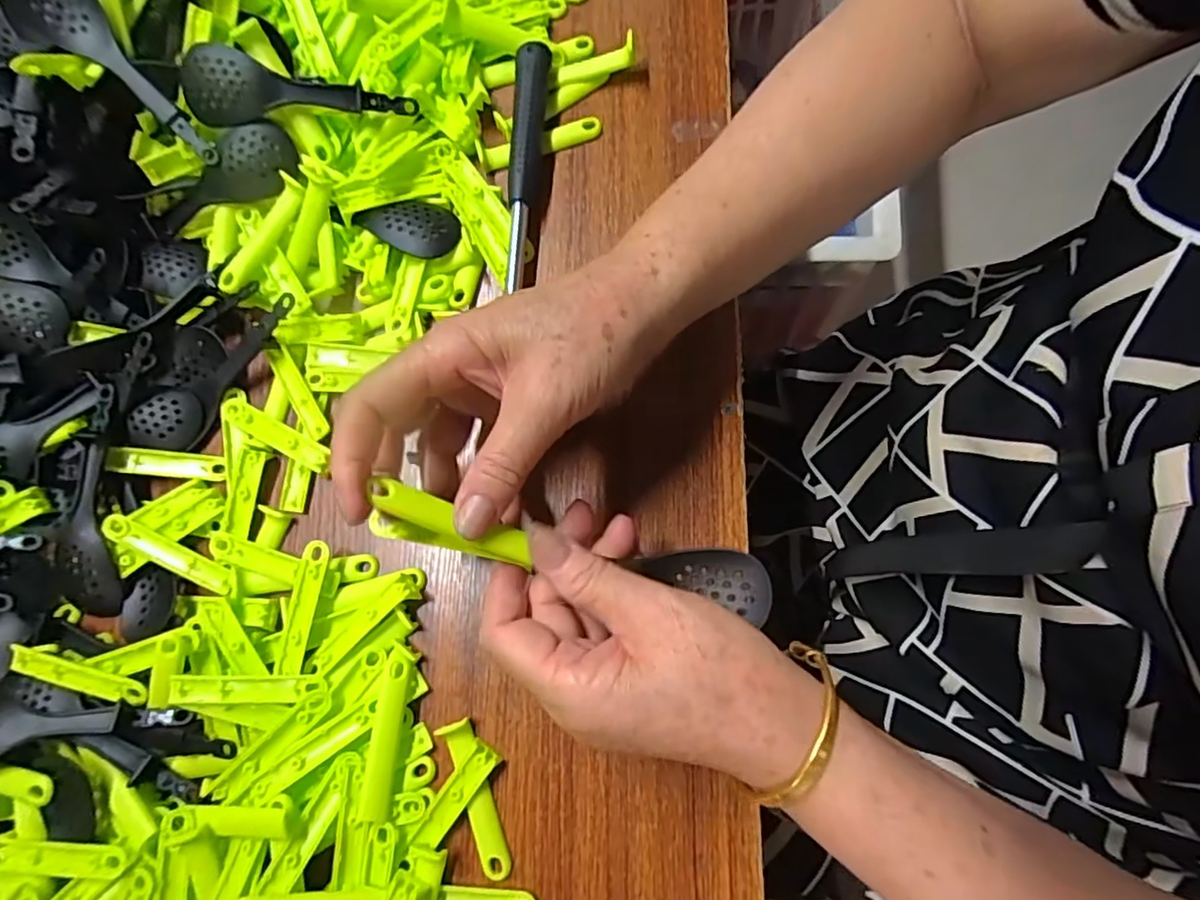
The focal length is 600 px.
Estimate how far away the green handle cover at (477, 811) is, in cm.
29.6
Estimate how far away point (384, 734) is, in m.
0.296
